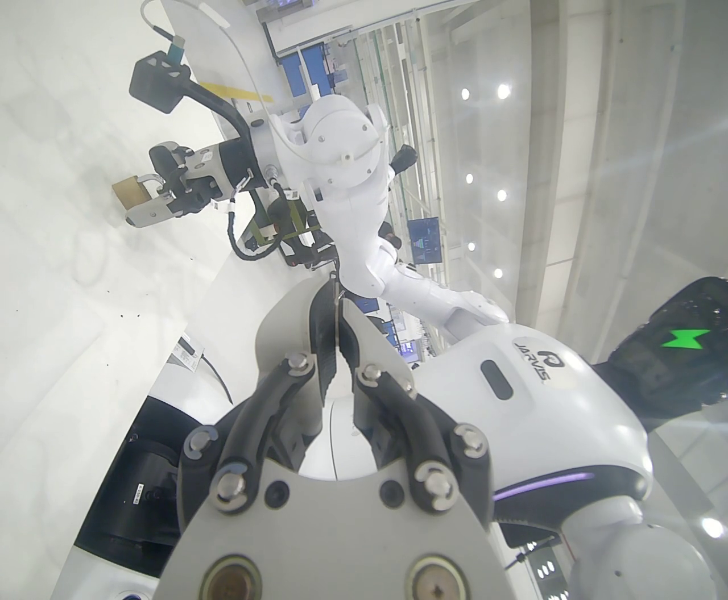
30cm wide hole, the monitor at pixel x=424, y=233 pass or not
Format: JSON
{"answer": false}
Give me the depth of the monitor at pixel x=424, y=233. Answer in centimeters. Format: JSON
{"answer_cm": 469.5}
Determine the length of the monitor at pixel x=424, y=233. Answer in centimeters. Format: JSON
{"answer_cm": 79.5}
